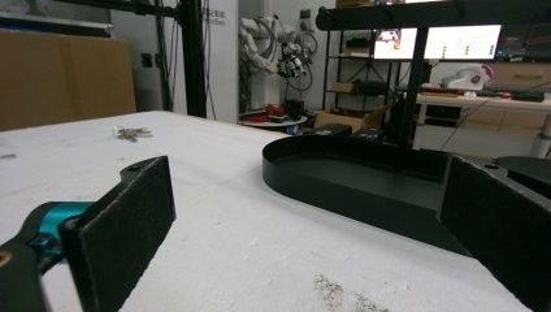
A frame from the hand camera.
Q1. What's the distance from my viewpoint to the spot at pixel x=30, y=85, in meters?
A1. 1.629 meters

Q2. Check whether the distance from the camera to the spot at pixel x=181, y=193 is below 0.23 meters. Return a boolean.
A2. false

